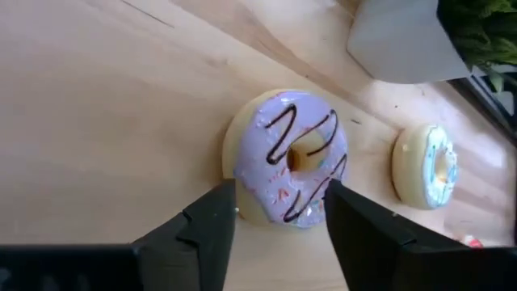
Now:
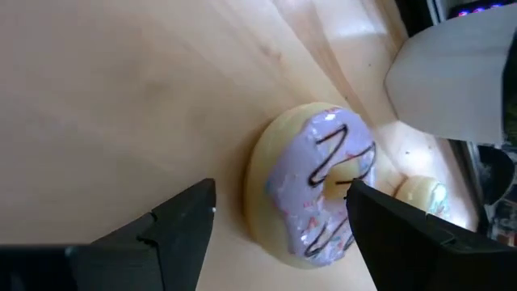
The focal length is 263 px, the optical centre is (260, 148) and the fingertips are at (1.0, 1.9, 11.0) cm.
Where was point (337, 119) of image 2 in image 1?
[284, 101]
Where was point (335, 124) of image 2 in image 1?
[282, 106]
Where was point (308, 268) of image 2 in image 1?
[294, 232]
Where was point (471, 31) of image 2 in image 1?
out of view
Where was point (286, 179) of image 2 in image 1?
[247, 163]
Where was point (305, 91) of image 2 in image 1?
[262, 83]
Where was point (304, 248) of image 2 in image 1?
[281, 215]
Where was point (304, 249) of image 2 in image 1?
[282, 216]
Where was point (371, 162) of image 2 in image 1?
[334, 128]
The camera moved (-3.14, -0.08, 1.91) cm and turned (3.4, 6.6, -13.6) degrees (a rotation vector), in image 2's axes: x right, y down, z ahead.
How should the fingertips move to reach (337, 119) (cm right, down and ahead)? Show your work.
Match in image 1: (284, 101)
Lens distortion: small
With the camera's turn undone = (284, 101) rotated by (-3.4, -6.6, 13.6) degrees = (262, 120)
Disparity in x = 262 - 337 = -75 px
Pixels from centre = 262 - 260 = 2 px
Depth = (focal length * move right - pixels from centre * move ahead) / disparity = (263 * (-3.14) - 2 * 1.91) / (-75) = (-825.82 - 3.82) / (-75) = -829.64 / (-75) = 11.1 cm
Right of the camera = (x - centre x) * depth / focal length = (337 - 260) * 11.1 / 263 = 3.2 cm
Down from the camera = (y - centre y) * depth / focal length = (119 - 148) * 11.1 / 263 = -1.2 cm
From the fingertips = (right, down, depth) - fingertips = (3.2, -1.2, 11.1) - (1.0, 1.9, 11.0) = (2.2, -3.1, 0.1) cm
Between the fingers? no
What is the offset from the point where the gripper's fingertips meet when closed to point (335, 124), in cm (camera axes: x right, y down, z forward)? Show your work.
Match in image 1: (282, 106)
Lens distortion: small
With the camera's turn undone = (282, 106) rotated by (-3.4, -6.6, 13.6) degrees = (259, 125)
Disparity in x = 259 - 335 = -76 px
Pixels from centre = 259 - 260 = -1 px
Depth = (focal length * move right - pixels from centre * move ahead) / disparity = (263 * (-3.14) - (-1) * 1.91) / (-76) = (-825.82 - (-1.91)) / (-76) = -823.91 / (-76) = 10.8 cm
Right of the camera = (x - centre x) * depth / focal length = (335 - 260) * 10.8 / 263 = 3.1 cm
Down from the camera = (y - centre y) * depth / focal length = (124 - 148) * 10.8 / 263 = -1.0 cm
From the fingertips = (right, down, depth) - fingertips = (3.1, -1.0, 10.8) - (1.0, 1.9, 11.0) = (2.1, -2.9, -0.2) cm
Between the fingers? no
